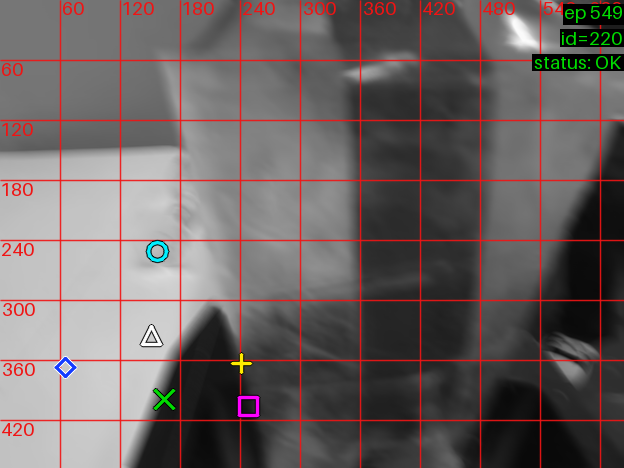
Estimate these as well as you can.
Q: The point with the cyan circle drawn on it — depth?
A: 16.2 inches
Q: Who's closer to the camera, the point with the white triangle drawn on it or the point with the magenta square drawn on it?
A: the point with the magenta square drawn on it
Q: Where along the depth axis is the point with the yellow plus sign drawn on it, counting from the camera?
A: 2.7 inches
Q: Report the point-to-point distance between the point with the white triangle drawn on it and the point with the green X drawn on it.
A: 11.5 inches
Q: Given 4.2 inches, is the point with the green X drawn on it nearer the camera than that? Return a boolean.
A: true
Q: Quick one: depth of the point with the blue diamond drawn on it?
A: 11.7 inches
